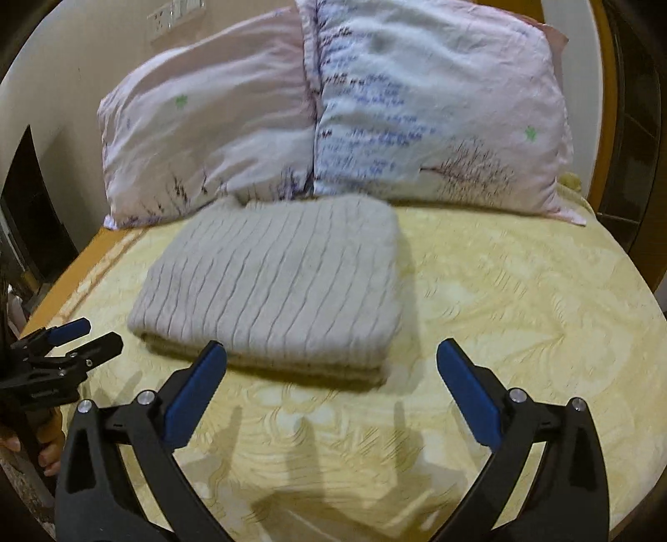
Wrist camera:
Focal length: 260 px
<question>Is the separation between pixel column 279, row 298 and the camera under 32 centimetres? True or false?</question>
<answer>true</answer>
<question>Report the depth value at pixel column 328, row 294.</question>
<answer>16.7 centimetres</answer>
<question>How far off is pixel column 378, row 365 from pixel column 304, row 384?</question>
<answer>6.1 centimetres</answer>
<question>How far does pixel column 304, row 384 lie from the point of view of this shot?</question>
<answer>16.8 centimetres</answer>
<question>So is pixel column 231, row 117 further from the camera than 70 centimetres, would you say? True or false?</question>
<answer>false</answer>
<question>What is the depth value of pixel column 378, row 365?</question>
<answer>13.8 centimetres</answer>
